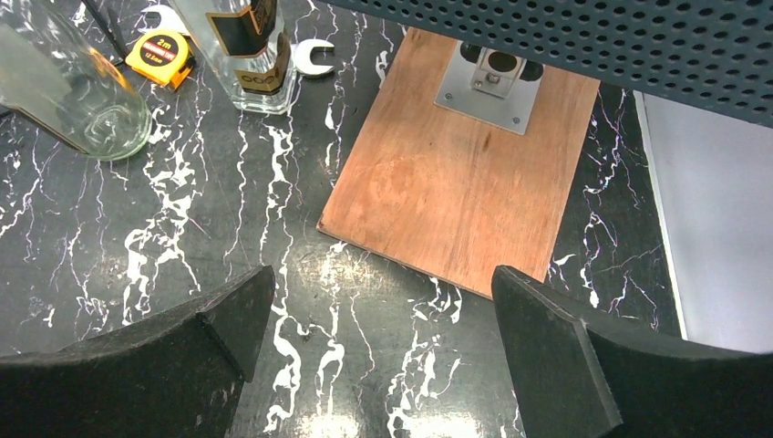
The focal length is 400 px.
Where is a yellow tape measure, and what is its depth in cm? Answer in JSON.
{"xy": [159, 58], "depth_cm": 41.0}
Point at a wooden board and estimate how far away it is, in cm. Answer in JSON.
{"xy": [449, 195], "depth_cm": 39.1}
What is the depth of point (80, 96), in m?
0.321
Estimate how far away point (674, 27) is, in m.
0.212
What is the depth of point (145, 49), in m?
0.411
